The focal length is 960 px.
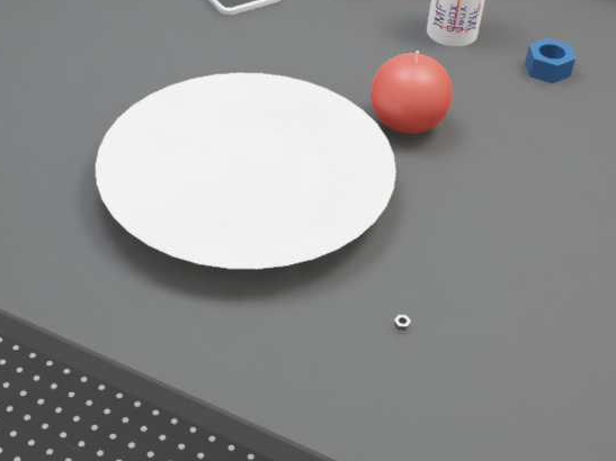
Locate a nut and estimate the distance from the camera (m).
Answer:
(550, 61), 0.880 m

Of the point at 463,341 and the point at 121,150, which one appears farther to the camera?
the point at 121,150

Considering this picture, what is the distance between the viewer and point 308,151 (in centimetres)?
79.8

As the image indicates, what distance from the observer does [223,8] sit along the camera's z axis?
0.943 meters

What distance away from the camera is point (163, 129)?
0.797 m

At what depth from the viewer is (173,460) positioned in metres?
1.643

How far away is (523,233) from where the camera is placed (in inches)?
29.35

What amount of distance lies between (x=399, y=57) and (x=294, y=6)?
0.665ft

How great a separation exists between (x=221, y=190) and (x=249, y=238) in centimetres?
5.9

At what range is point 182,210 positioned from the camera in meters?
0.739

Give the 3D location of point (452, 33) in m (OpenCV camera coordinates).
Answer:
(0.137, -0.188, 0.917)

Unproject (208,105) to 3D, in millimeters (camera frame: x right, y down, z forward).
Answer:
(-85, -107, 821)

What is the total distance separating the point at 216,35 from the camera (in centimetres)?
92.2

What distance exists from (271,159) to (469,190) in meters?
0.163

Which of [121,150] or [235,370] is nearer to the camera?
[235,370]

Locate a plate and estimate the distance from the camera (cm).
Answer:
(246, 170), 77.7 cm

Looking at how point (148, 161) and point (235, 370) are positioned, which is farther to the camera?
point (148, 161)

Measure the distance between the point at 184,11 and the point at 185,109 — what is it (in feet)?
0.583

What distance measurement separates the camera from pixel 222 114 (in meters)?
0.820
